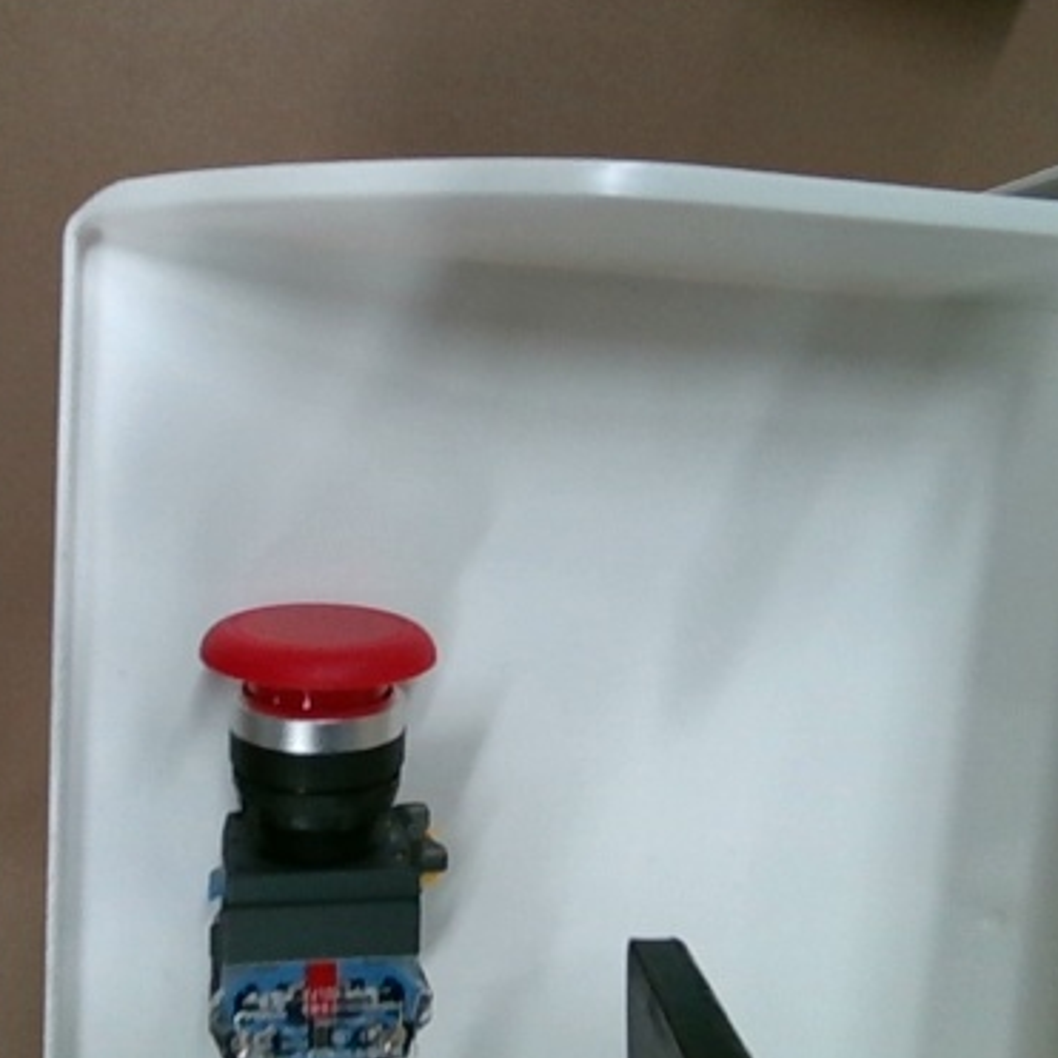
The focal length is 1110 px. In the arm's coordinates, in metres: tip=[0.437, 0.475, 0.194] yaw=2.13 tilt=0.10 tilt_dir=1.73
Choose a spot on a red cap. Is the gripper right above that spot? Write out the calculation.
Red cap: pixel (300, 657)
Where the gripper would land: (295, 873)
Gap right in the picture ≈ 0.002 m
Gap up in the picture ≈ 0.040 m
Picture right, in the arm's axes = (cos(yaw), sin(yaw)) = (cos(2.13), sin(2.13)) = (-0.531, 0.848)
Picture up, in the arm's axes = (-sin(yaw), cos(yaw)) = (-0.848, -0.531)
Move = gap right × picture right + gap up × picture up = 0.002 × (-0.531, 0.848) + 0.040 × (-0.848, -0.531) = (-0.035, -0.020) m
New position = tip + move = (0.437, 0.475) + (-0.035, -0.020) = (0.402, 0.455) m
Length of the move = √((-0.035)² + (-0.020)²) = 0.040 m
Lined up (within 0.02 m)? 0.040 ≥ 0.02, so no
